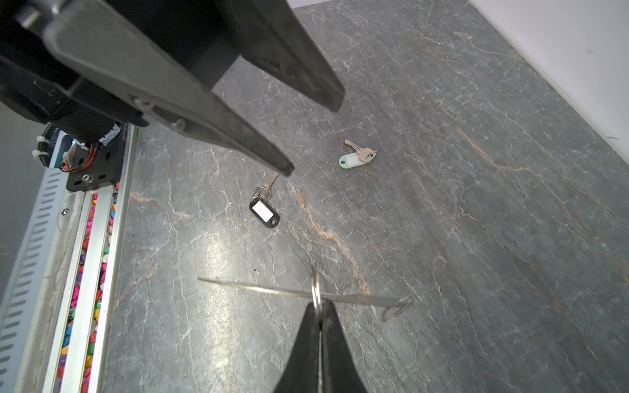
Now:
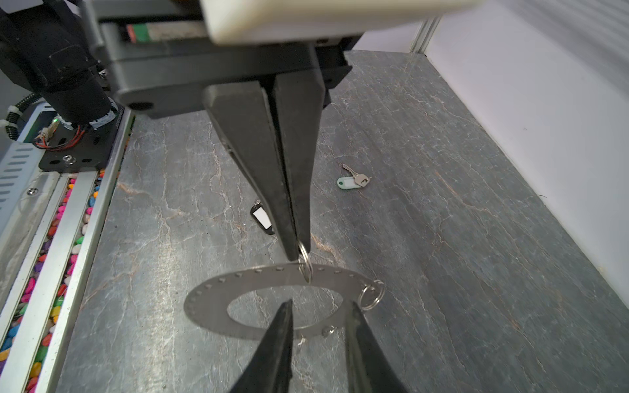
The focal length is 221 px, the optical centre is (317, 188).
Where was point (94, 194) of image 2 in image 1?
[114, 206]
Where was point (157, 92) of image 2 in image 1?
moved
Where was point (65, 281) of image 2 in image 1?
[100, 287]
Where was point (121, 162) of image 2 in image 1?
[131, 173]
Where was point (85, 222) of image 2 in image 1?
[109, 233]
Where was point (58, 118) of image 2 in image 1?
[75, 140]
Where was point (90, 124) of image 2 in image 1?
[100, 141]
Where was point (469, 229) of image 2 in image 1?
[501, 195]
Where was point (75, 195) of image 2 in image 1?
[98, 210]
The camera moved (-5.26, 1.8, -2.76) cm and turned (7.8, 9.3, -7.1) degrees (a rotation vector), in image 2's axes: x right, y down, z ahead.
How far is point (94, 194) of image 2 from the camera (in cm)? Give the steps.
In image 1: (114, 206)
Lens distortion: small
Without the rotation = (114, 206) rotated by (-7.8, -9.3, 7.1) degrees = (29, 210)
Disparity in x = 29 - 94 = -65 px
Pixels from centre = 29 - 317 = -288 px
Depth = (focal length · move right - pixels from centre · move ahead) / disparity = (221 · (-5.26) - (-288) · (-2.76)) / (-65) = (-1162.46 - 794.88) / (-65) = -1957.34 / (-65) = 30.1 cm
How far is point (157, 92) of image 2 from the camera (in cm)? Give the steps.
In image 1: it moved, so can't triangulate
Depth ≈ 7.3 cm
